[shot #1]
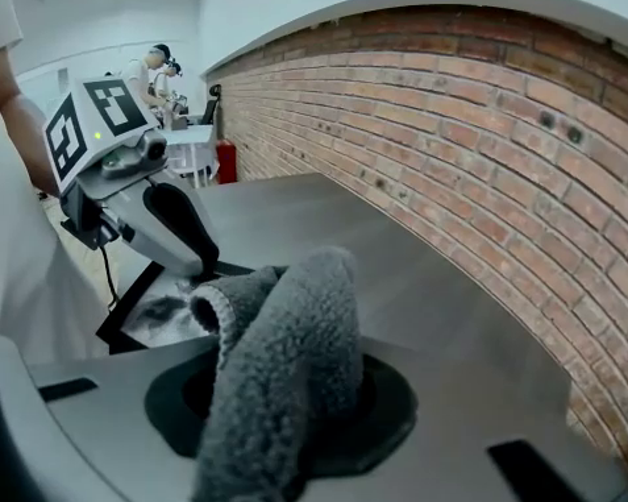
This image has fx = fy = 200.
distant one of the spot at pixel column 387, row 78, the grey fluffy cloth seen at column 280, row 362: The spot at pixel column 387, row 78
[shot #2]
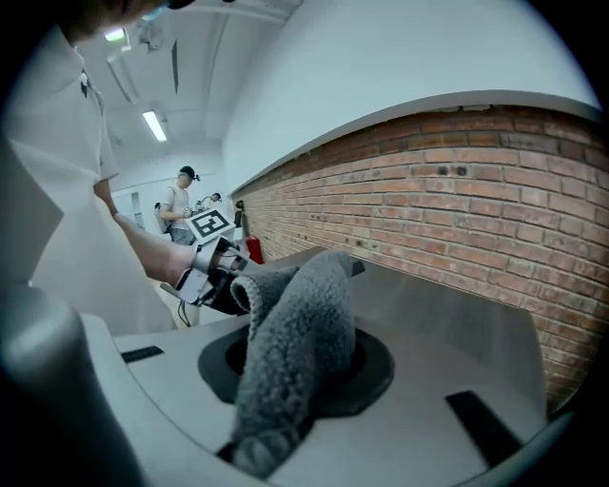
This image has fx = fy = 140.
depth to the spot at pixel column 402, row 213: 559 mm
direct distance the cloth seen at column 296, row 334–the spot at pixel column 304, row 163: 1143 mm
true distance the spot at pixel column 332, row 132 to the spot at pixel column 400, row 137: 321 mm
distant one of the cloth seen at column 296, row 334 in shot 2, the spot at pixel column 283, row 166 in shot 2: The spot at pixel column 283, row 166 in shot 2
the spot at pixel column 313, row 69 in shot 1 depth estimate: 731 mm
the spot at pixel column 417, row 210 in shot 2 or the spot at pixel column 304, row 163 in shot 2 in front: The spot at pixel column 417, row 210 in shot 2
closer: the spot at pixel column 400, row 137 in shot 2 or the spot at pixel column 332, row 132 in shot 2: The spot at pixel column 400, row 137 in shot 2
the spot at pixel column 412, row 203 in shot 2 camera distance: 511 mm
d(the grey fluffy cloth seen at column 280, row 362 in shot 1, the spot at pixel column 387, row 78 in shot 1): 794 mm
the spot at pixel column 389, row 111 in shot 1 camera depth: 559 mm
